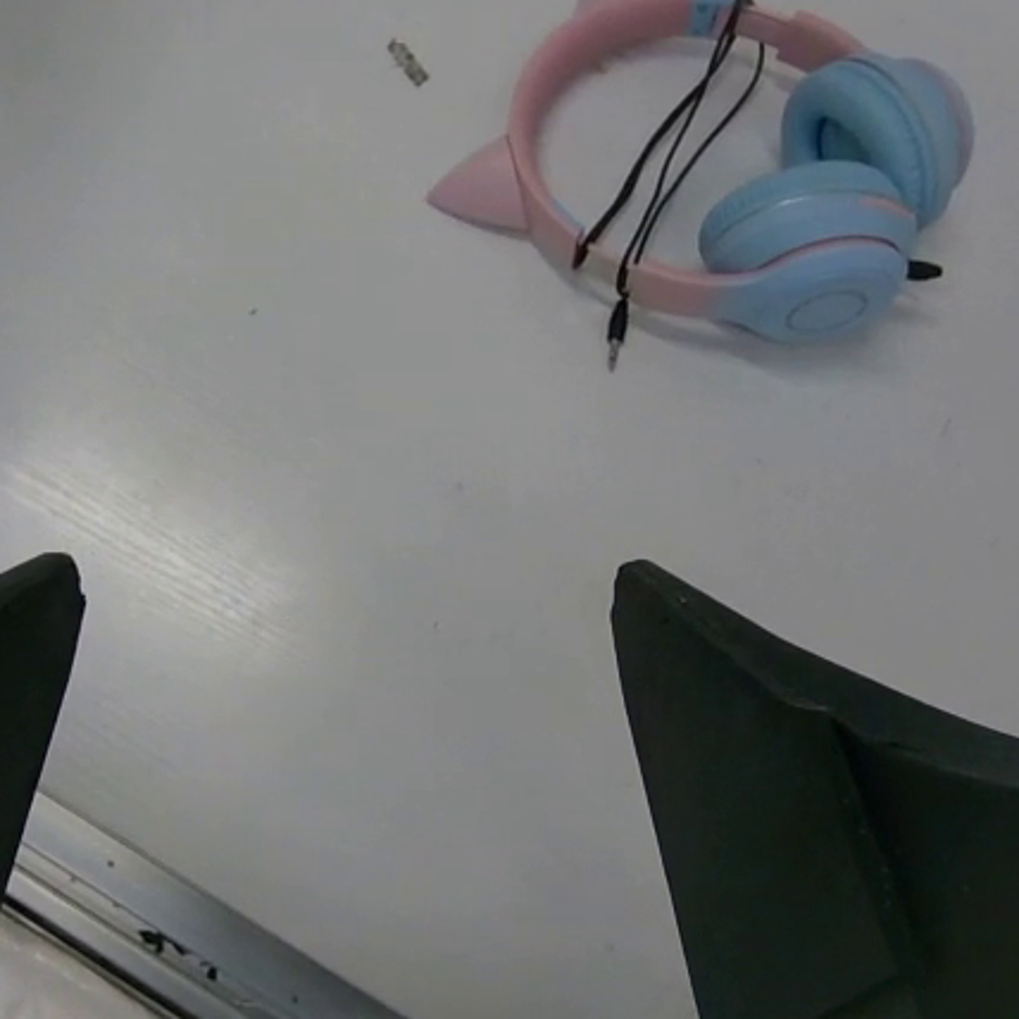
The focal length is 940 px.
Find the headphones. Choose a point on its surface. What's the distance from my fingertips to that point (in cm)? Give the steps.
Where the fingertips would meet: pixel (341, 580), depth ≈ 14.9 cm
Headphones: pixel (810, 241), depth ≈ 38.2 cm
Forward = object depth - fingertip depth = 38.2 - 14.9 = 23.3 cm
Right of the fingertips ≈ 18.4 cm
Down from the fingertips ≈ -10.9 cm
Total distance = √(forward² + right² + down²) = √(23.3² + 18.4² + (-10.9)²) = 31.6 cm
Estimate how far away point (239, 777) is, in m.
0.375
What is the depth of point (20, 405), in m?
0.417
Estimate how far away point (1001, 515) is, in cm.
42.4
